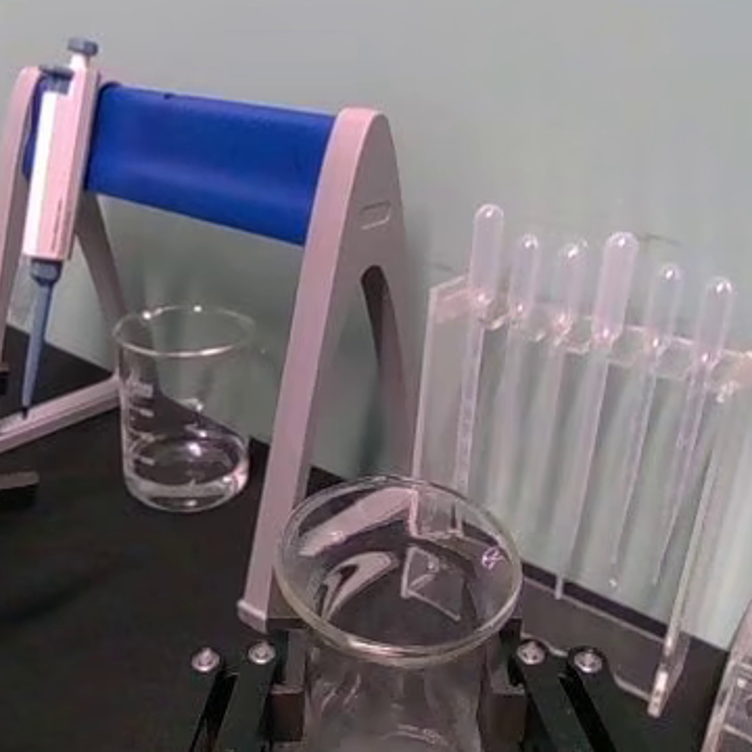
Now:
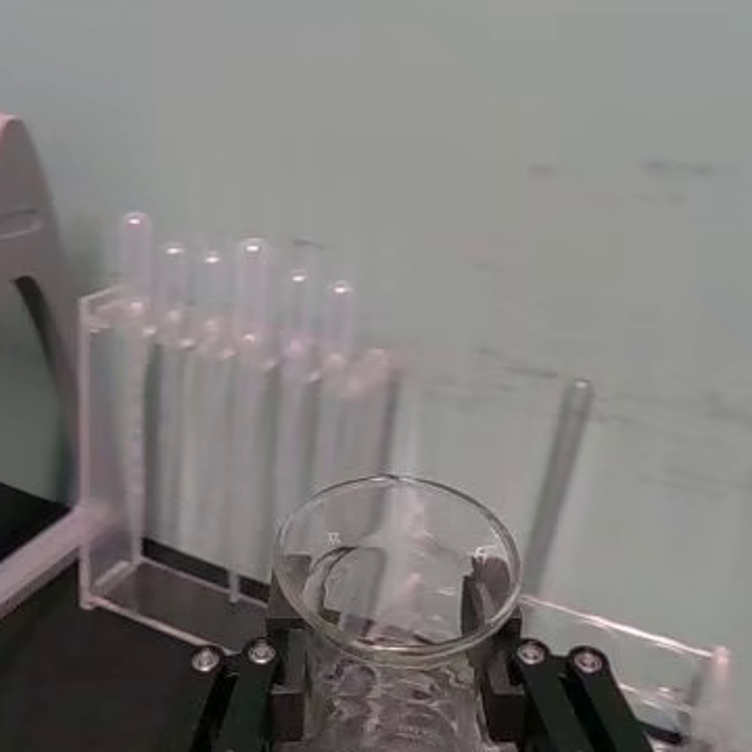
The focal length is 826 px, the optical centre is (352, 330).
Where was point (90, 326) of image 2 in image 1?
[436, 316]
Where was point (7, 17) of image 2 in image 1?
[350, 18]
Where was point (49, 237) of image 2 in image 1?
[396, 229]
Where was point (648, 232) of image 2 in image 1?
out of view
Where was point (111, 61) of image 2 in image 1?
[455, 56]
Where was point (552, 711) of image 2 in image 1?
on the gripper
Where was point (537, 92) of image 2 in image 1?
out of view
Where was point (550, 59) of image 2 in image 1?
out of view
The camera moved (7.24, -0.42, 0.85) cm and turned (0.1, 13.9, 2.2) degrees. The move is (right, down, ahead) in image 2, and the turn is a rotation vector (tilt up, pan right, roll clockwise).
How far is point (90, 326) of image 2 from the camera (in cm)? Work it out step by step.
In image 1: (436, 316)
Lens distortion: small
With the camera's turn undone = (436, 316) rotated by (-0.1, -13.9, -2.2) degrees = (234, 318)
Shift in x = 234 - 90 = 144 px
Pixels from centre = 234 - 352 = -118 px
Depth = (focal length · move right - pixels from centre · move ahead) / shift = (826 · 7.24 - (-118) · 0.85) / 144 = (5980.24 - (-100.3)) / 144 = 6080.54 / 144 = 42.2 cm
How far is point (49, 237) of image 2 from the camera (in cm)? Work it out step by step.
In image 1: (396, 229)
Lens distortion: small
With the camera's turn undone = (396, 229) rotated by (-0.1, -13.9, -2.2) degrees = (190, 231)
Shift in x = 190 - 49 = 141 px
Pixels from centre = 190 - 352 = -162 px
Depth = (focal length · move right - pixels from centre · move ahead) / shift = (826 · 7.24 - (-162) · 0.85) / 141 = (5980.24 - (-137.7)) / 141 = 6117.94 / 141 = 43.4 cm
